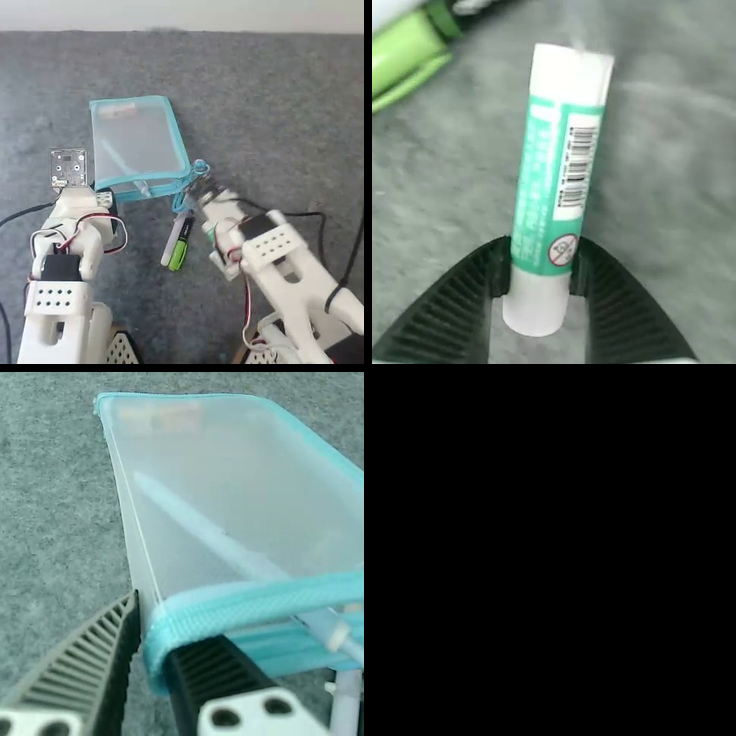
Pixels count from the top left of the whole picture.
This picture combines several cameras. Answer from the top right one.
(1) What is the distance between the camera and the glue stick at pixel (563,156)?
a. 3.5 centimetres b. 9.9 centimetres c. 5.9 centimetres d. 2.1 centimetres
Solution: b
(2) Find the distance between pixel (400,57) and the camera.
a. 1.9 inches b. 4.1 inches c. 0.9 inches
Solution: b
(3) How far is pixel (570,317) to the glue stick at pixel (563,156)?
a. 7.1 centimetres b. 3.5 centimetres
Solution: a
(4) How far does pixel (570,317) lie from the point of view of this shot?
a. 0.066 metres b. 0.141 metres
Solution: b
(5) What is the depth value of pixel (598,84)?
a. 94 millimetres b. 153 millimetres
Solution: a
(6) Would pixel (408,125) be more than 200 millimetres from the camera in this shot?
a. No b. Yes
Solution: a
